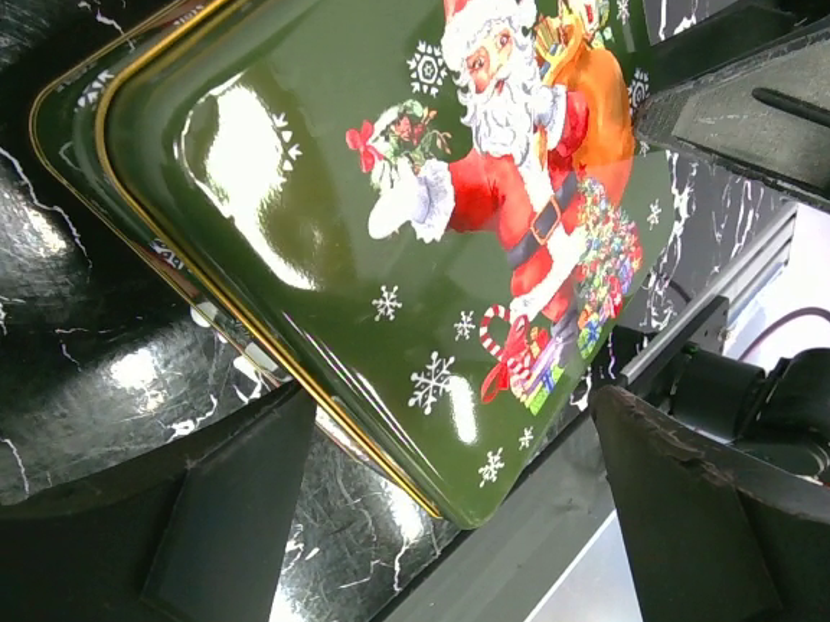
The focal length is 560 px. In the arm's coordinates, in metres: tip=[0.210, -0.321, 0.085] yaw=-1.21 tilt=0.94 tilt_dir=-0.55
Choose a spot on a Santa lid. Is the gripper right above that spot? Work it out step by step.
Santa lid: pixel (479, 0)
Where the gripper would land: (436, 390)
Error right in the image ≈ 0.013 m
Error up in the image ≈ 0.097 m
Image right, in the arm's axes = (cos(yaw), sin(yaw)) = (cos(-1.21), sin(-1.21)) = (0.353, -0.936)
Image up, in the arm's axes = (-sin(yaw), cos(yaw)) = (0.936, 0.353)
Move = error right × image right + error up × image up = 0.013 × (0.353, -0.936) + 0.097 × (0.936, 0.353) = (0.095, 0.022) m
Target = tip + move = (0.210, -0.321) + (0.095, 0.022) = (0.305, -0.299) m
Length of the move = √(0.095² + 0.022²) = 0.098 m
Lined up (within 0.02 m)? 0.098 ≥ 0.02, so no
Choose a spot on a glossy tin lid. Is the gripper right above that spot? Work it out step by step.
Glossy tin lid: pixel (389, 163)
Where the gripper would land: (436, 390)
Error right in the image ≈ -0.016 m
Error up in the image ≈ 0.060 m
Image right, in the arm's axes = (cos(yaw), sin(yaw)) = (cos(-1.21), sin(-1.21)) = (0.353, -0.936)
Image up, in the arm's axes = (-sin(yaw), cos(yaw)) = (0.936, 0.353)
Move = error right × image right + error up × image up = -0.016 × (0.353, -0.936) + 0.060 × (0.936, 0.353) = (0.051, 0.036) m
Target = tip + move = (0.210, -0.321) + (0.051, 0.036) = (0.261, -0.285) m
Length of the move = √(0.051² + 0.036²) = 0.062 m
Lined up (within 0.02 m)? 0.062 ≥ 0.02, so no
